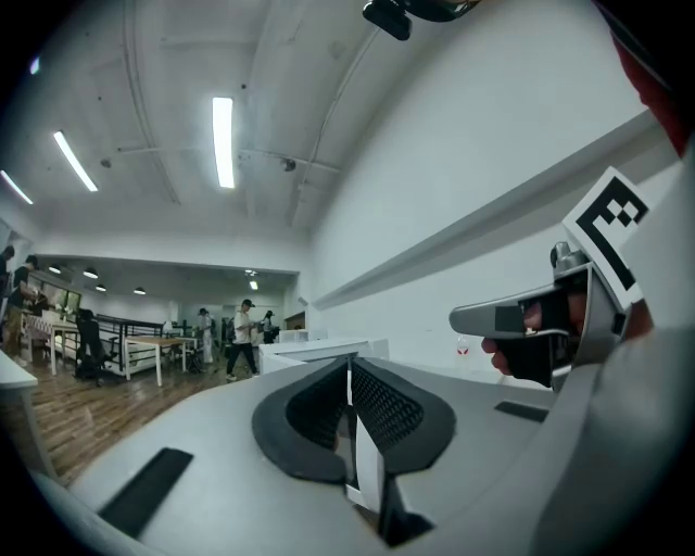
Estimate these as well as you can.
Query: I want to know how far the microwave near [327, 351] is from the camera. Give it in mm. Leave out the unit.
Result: 501
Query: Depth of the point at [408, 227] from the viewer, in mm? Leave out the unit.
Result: 961
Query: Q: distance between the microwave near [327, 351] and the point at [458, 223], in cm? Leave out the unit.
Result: 81.6
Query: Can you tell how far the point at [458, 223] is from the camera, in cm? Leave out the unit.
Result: 69.5
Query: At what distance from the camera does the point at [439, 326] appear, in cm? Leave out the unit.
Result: 89.1
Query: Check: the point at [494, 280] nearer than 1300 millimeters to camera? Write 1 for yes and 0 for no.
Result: 1
